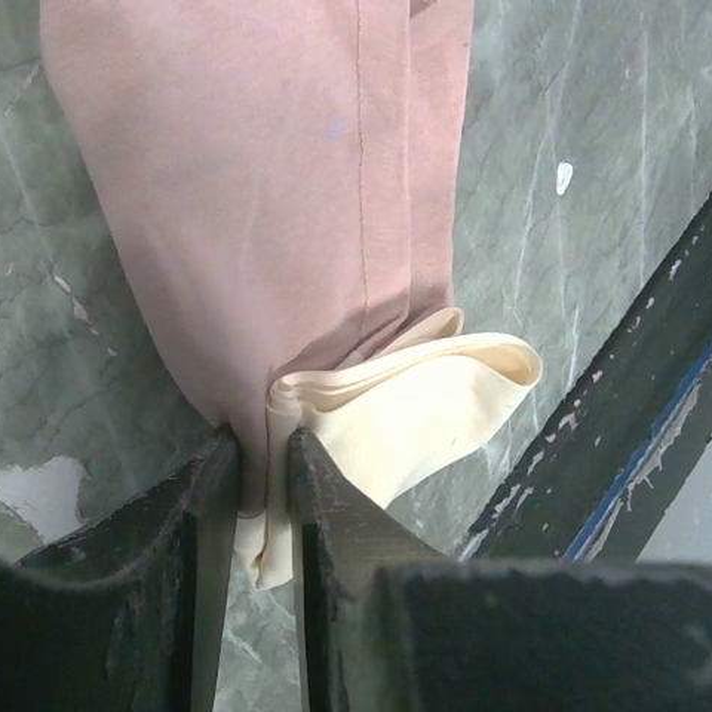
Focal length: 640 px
Prompt: Tell me how far into the scene the cloth seen at (263, 111) sits, measured from the camera. [inches] Number only.
Response: 5

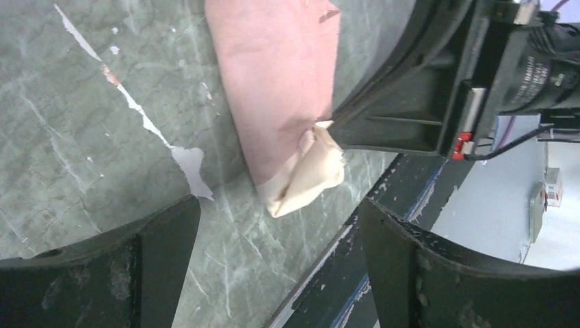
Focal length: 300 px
Prompt: Tell me how far into the scene the cloth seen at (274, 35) sits, measured from the camera. [inches] Number only.
Response: 7

